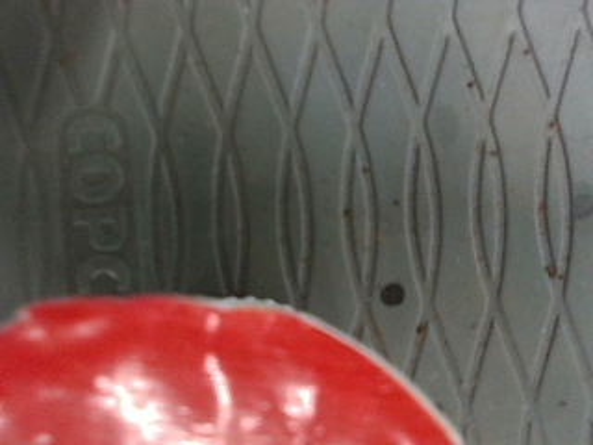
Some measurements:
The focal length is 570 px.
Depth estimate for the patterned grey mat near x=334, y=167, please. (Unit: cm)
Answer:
approximately 8.7 cm
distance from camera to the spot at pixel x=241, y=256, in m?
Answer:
approximately 0.087 m
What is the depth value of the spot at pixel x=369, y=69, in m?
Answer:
approximately 0.087 m
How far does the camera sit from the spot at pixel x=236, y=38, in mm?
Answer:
approximately 87 mm
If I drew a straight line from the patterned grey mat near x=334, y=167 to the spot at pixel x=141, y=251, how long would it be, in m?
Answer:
approximately 0.032 m
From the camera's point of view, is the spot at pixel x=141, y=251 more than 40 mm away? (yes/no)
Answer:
yes
